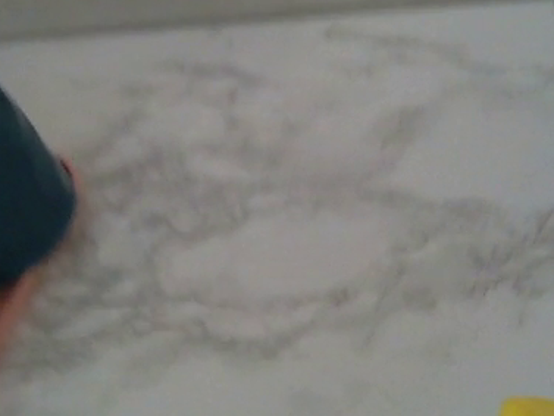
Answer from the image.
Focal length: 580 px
Is point x=262, y=190 at less than 50 centimeters from the camera? Answer yes or no.
yes
How far does point x=335, y=379 lie from the point of view of this shot? Roughly is fine.
approx. 26 centimeters
how far is point x=516, y=404 from point x=335, y=379 in real life
Roughly is fine.
approx. 18 centimeters
What is the depth value of point x=59, y=338? Roughly is fine.
approx. 27 centimeters
What is the depth value of point x=52, y=231? Roughly is fine.
approx. 28 centimeters
How far does point x=18, y=400 lie from the point of view of this shot? Roughly is fine.
approx. 26 centimeters
Depth to point x=285, y=266, please. Roughly is fine.
approx. 30 centimeters
